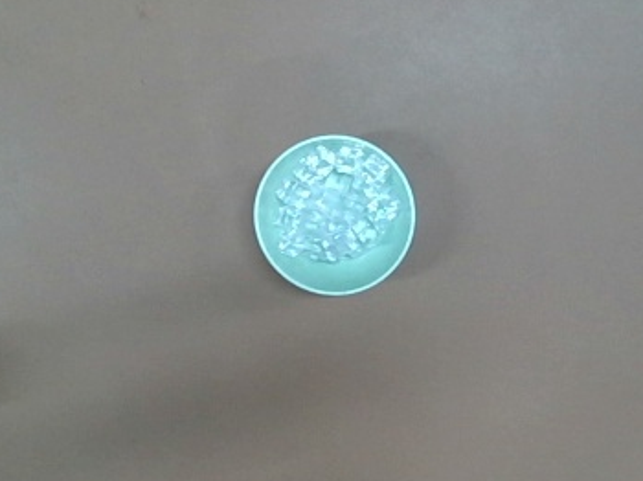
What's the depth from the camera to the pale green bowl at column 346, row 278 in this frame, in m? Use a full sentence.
The pale green bowl at column 346, row 278 has a depth from the camera of 0.613 m.
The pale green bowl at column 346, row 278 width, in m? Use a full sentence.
For the pale green bowl at column 346, row 278, the width is 0.136 m.
